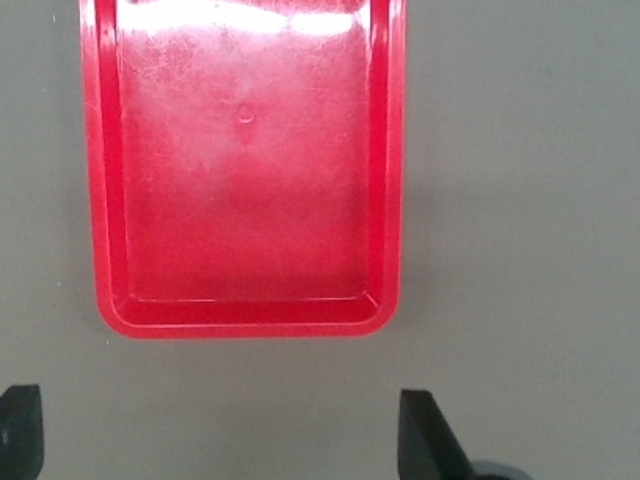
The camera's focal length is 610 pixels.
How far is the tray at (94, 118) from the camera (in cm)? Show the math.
Actual size ≈ 26.8 cm
Edges: (87, 140), (403, 140)
Apparent size = 403 - 87 = 316 px
Depth = focal length · actual size / apparent size = 610 · 26.8 / 316 = 51.7 cm
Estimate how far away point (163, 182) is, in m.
0.545
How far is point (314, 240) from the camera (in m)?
0.554
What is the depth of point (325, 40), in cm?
52.6
